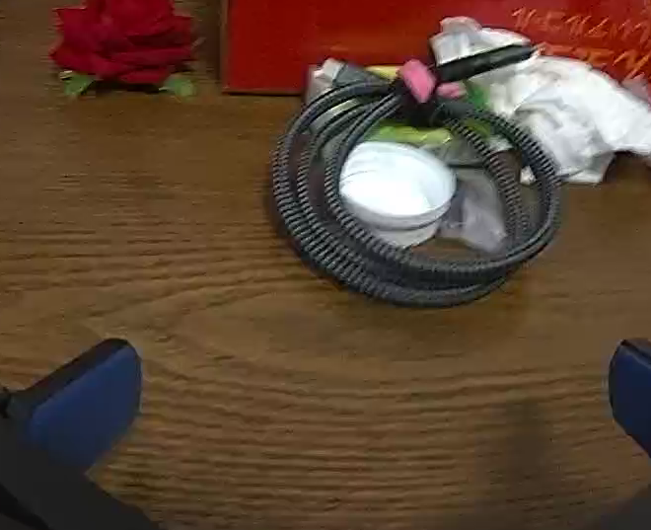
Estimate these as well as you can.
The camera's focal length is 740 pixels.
Which sits in front relative to the camera, pixel (639, 350) or pixel (606, 326)? Pixel (639, 350).
Check whether the distance from the camera to pixel (524, 502) is below 80mm. No.
What depth would a depth sensor at the camera report for pixel (218, 128)? Roughly is fine. Around 277mm.
Depth estimate for pixel (493, 407), please. Roughly is fine. Around 191mm.
What margin of depth does pixel (32, 115) have over pixel (422, 417)? Roughly is fine. Around 83mm.
Please give distance of pixel (639, 350) from pixel (218, 128). Roughly is fine. Around 193mm.
